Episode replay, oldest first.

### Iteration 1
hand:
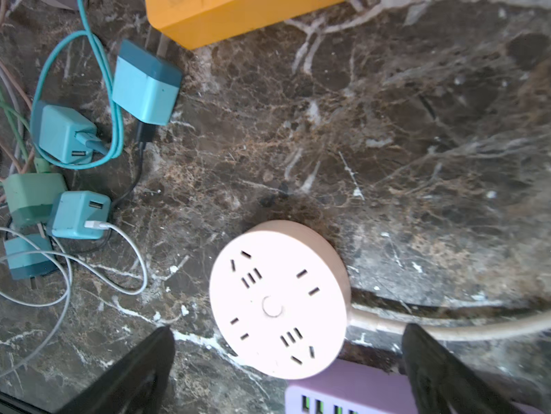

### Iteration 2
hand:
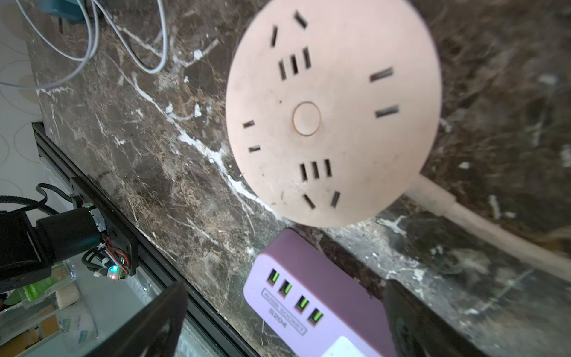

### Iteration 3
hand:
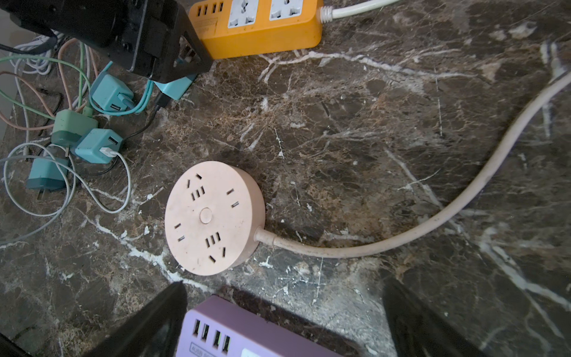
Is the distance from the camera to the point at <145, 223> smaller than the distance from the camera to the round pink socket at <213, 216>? no
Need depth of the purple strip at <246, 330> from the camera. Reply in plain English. The depth of the purple strip at <246, 330> is 16.5 cm.
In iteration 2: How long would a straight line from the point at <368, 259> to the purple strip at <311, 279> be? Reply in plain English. The purple strip at <311, 279> lies at a distance from the point at <368, 259> of about 3.7 cm.
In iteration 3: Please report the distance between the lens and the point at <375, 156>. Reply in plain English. In camera coordinates, the point at <375, 156> has a depth of 17.8 cm.
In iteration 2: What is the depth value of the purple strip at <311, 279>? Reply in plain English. The camera sees the purple strip at <311, 279> at a depth of 11.8 cm.
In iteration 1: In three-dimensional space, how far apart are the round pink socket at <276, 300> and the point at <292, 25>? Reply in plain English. The direct distance between the round pink socket at <276, 300> and the point at <292, 25> works out to 17.3 cm.
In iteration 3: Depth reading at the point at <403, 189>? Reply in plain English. The distance from the camera to the point at <403, 189> is 16.6 cm.
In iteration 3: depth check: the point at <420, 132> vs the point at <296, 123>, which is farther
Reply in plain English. Of the pair the point at <420, 132> and the point at <296, 123>, the one farther out is the point at <296, 123>.
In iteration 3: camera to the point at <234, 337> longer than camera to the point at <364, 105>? no
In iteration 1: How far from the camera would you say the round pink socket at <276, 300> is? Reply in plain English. Along the camera's viewing axis, the round pink socket at <276, 300> is 15.7 cm out.
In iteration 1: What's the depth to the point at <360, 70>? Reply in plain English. The camera is separated from the point at <360, 70> by 14.1 cm.
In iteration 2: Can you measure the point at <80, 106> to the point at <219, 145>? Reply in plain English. Measured in 3D, the distance from the point at <80, 106> to the point at <219, 145> is 28.0 cm.
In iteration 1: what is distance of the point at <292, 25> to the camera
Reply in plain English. Looking through the camera, the point at <292, 25> is about 15.2 cm away.
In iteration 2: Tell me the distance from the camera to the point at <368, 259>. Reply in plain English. The point at <368, 259> has a depth from the camera of 12.2 cm.
